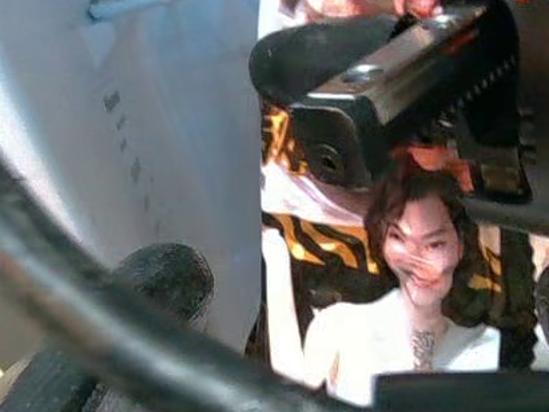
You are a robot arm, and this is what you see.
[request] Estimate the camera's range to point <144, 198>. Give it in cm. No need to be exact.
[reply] 22 centimeters.
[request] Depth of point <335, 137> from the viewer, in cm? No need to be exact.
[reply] 9 centimeters.
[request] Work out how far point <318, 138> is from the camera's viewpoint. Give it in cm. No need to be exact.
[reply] 10 centimeters.
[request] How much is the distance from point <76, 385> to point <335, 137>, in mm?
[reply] 54 millimeters.
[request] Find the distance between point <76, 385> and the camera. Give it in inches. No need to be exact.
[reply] 3 inches.
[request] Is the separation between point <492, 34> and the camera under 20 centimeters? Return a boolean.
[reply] True
